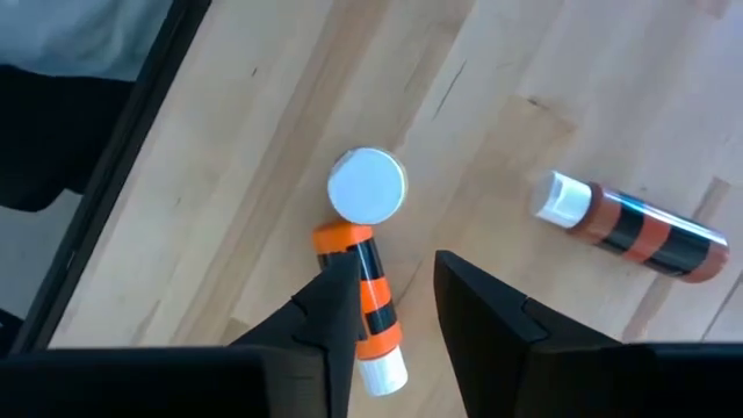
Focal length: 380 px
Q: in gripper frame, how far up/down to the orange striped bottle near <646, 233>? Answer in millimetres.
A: Down by 27 mm.
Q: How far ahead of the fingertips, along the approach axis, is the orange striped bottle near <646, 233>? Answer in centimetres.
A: 8.4 cm.
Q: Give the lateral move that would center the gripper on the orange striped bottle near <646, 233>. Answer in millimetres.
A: Right by 135 mm.
